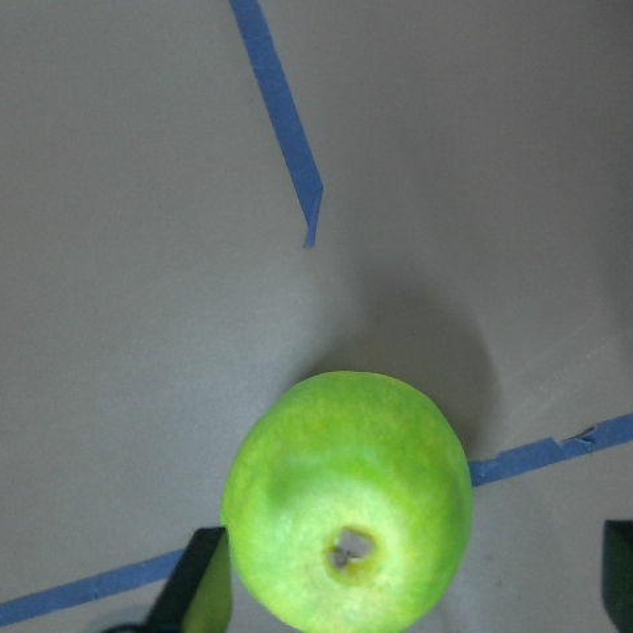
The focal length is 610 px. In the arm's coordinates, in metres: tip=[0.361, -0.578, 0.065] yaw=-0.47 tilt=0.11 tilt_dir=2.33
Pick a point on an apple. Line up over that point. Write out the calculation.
Apple: at (348, 501)
Where the gripper would land: (412, 530)
Gap right in the image ≈ -0.016 m
Gap up in the image ≈ 0.008 m
Image right, in the arm's axes = (cos(yaw), sin(yaw)) = (cos(-0.47), sin(-0.47)) = (0.892, -0.453)
Image up, in the arm's axes = (-sin(yaw), cos(yaw)) = (0.453, 0.892)
Move = gap right * image right + gap up * image up = -0.016 * (0.892, -0.453) + 0.008 * (0.453, 0.892) = (-0.011, 0.014) m
Goal = tip + move = (0.361, -0.578) + (-0.011, 0.014) = (0.350, -0.564) m
Length of the move = sqrt((-0.011)^2 + 0.014^2) = 0.018 m
Already lined up (within 0.02 m)? 0.018 < 0.02, so yes
